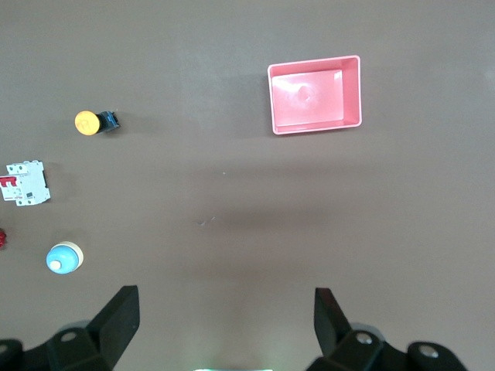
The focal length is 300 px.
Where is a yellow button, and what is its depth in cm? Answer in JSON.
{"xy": [87, 120], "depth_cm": 48.0}
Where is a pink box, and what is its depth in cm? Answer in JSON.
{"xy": [315, 94], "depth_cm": 54.1}
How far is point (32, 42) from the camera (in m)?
0.52
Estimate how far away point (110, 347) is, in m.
0.12
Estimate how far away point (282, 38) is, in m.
0.52
